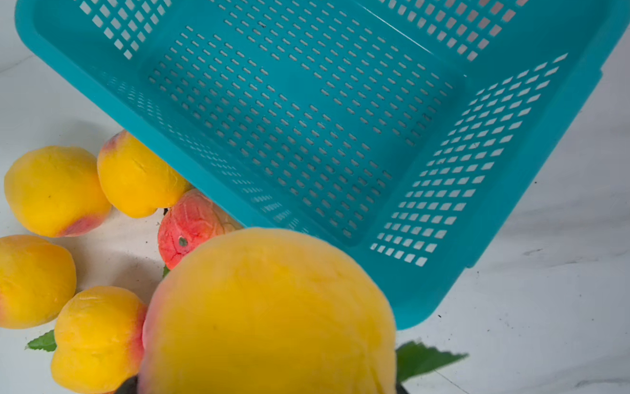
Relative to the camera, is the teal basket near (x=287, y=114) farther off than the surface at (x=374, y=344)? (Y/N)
Y
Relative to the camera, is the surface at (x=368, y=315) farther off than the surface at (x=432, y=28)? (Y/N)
N
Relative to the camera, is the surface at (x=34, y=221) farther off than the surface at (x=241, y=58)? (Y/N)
N
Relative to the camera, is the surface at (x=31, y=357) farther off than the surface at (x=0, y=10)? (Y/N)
N
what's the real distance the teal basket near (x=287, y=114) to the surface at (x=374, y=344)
0.270m
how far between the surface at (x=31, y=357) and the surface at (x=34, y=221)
0.147m
